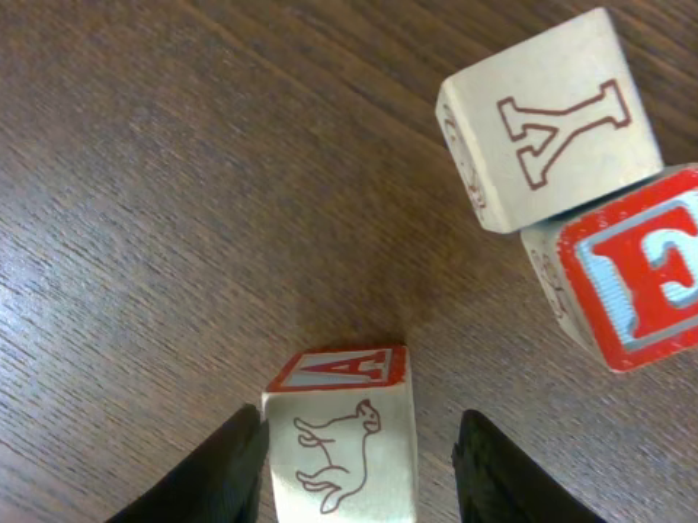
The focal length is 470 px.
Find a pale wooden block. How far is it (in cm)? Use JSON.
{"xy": [541, 116], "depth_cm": 8.3}
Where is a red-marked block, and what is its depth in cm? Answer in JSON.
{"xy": [647, 266], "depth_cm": 8.3}
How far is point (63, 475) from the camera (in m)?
0.139
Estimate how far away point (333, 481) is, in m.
0.095
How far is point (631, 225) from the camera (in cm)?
8.2
